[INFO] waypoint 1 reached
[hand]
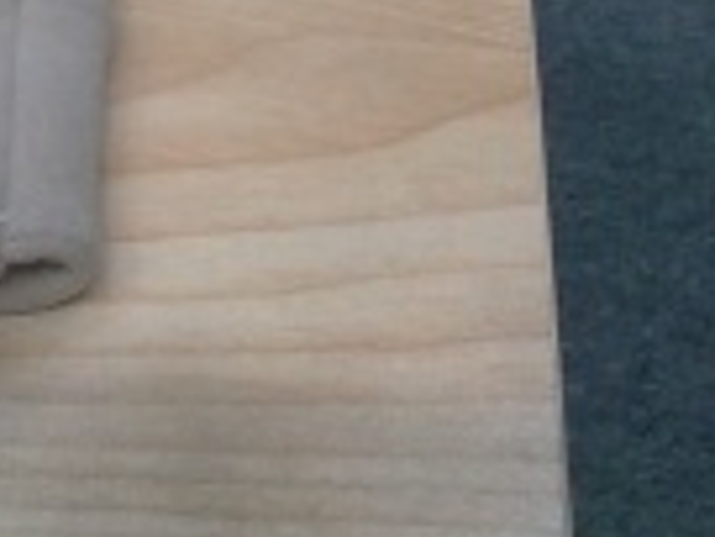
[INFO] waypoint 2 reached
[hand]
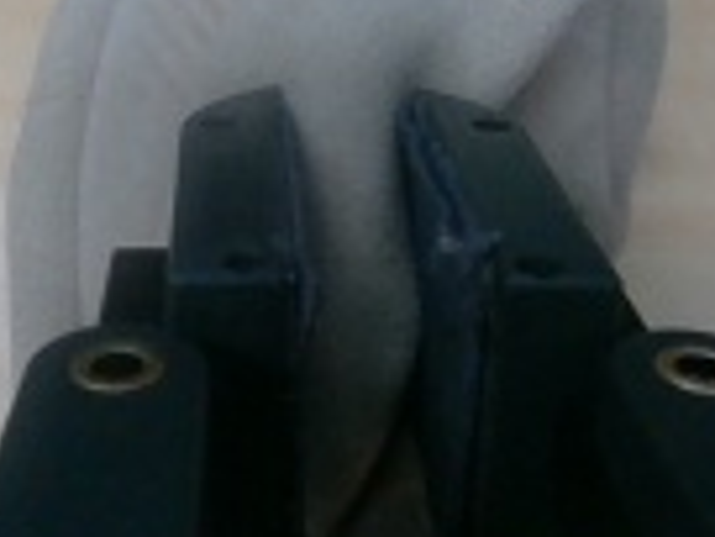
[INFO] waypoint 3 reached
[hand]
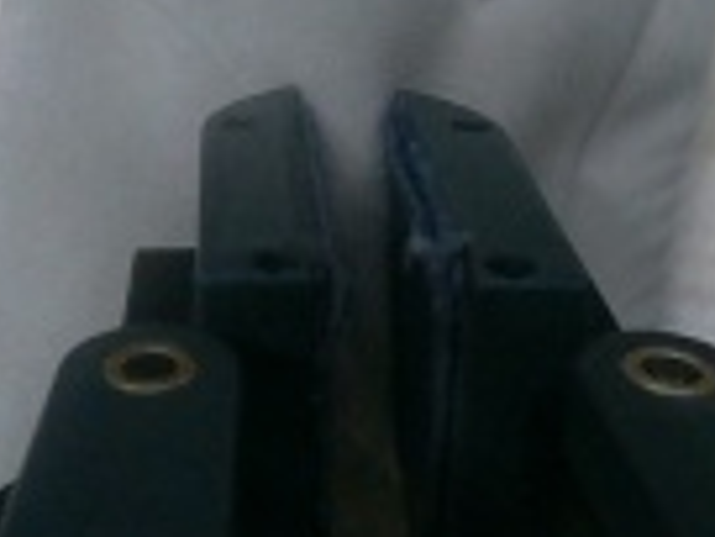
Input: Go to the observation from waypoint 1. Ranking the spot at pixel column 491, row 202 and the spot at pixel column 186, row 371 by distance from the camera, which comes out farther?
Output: The spot at pixel column 491, row 202.
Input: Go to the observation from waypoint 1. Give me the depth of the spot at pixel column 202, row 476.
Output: 5.0 inches.
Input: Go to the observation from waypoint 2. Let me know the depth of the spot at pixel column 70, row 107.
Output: 5.0 inches.
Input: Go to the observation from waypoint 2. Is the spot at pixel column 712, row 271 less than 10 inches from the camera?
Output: Yes.
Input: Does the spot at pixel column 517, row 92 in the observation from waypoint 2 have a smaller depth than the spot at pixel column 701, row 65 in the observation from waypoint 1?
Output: Yes.
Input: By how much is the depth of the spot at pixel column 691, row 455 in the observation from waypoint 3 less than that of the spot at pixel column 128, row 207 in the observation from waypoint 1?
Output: 3.3 inches.
